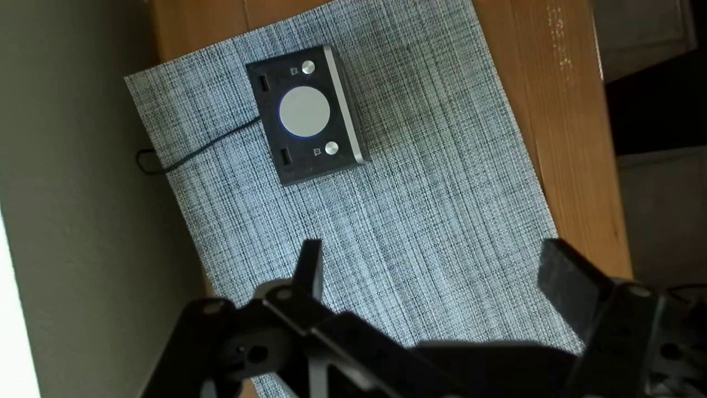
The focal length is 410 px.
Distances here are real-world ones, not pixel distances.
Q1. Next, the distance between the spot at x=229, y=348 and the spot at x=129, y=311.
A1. About 342 mm.

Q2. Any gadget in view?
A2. Yes.

